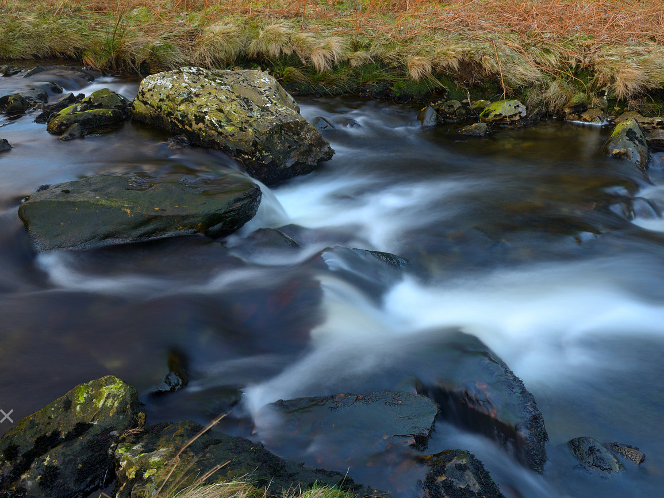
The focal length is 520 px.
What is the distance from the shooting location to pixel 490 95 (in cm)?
938

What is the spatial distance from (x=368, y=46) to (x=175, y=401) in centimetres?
853

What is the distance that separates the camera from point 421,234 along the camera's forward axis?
19.8 ft

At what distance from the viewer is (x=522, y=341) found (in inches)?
173

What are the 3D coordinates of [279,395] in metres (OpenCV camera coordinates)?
(-0.35, 0.98, 3.47)

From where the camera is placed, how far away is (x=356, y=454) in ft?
9.10

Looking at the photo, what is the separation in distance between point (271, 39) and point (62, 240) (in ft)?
21.8

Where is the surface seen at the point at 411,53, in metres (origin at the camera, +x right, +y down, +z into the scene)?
(1.48, -3.62, 9.57)

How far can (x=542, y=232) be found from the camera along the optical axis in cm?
580

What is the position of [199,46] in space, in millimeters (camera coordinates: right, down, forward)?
(-2603, -3981, 10188)

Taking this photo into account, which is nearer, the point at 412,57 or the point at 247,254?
the point at 247,254

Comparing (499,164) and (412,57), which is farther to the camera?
(412,57)

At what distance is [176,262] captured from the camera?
4879 millimetres

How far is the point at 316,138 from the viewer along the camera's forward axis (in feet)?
23.8

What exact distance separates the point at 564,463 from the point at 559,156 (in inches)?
229

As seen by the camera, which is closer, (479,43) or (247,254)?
(247,254)

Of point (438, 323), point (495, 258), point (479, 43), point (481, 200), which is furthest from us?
point (479, 43)

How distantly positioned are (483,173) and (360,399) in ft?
16.9

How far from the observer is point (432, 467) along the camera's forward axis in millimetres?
2607

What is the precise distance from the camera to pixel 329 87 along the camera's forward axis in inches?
396

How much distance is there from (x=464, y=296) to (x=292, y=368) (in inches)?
79.5

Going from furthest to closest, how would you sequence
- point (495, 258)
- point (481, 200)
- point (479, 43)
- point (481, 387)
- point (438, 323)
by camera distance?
point (479, 43)
point (481, 200)
point (495, 258)
point (438, 323)
point (481, 387)

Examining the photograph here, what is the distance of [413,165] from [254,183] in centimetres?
291
